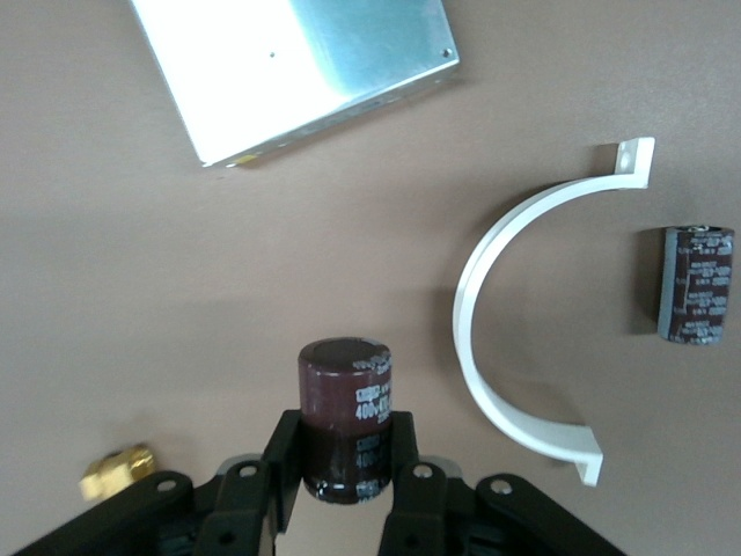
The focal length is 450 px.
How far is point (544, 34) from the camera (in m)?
0.231
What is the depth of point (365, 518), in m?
0.309
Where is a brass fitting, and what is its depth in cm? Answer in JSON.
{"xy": [116, 468], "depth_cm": 28.3}
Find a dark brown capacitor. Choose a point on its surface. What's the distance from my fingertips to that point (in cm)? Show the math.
Where the fingertips would meet: at (346, 452), depth ≈ 16.4 cm
Dark brown capacitor: at (345, 407), depth ≈ 13.6 cm
Ahead = object depth - fingertip depth = 13.6 - 16.4 = -2.8 cm
Right of the fingertips ≈ 0.2 cm
Down from the fingertips ≈ -2.5 cm
Straight-line distance = sqrt(ahead^2 + right^2 + down^2) = sqrt((-2.8)^2 + 0.2^2 + (-2.5)^2) = 3.8 cm
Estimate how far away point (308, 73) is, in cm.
20.6
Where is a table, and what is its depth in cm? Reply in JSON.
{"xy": [556, 313], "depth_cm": 26.7}
